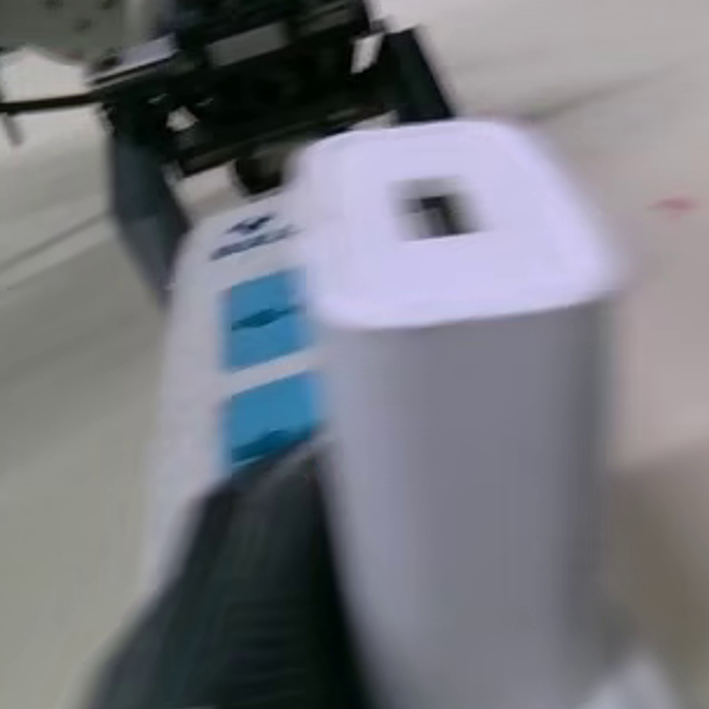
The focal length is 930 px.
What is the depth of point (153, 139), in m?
0.231
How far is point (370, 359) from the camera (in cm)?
6.4
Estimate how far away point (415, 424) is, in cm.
6.6
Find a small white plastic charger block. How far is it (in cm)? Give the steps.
Pixel: (464, 272)
Opposite edges: (327, 446), (605, 406)
Size in pixels = sqrt((605 - 327)^2 + (446 - 406)^2) = 281 px
True size ≈ 2.1 cm
Distance = focal length * true size / size in pixels = 930 * 2.1 / 281 = 7.0 cm
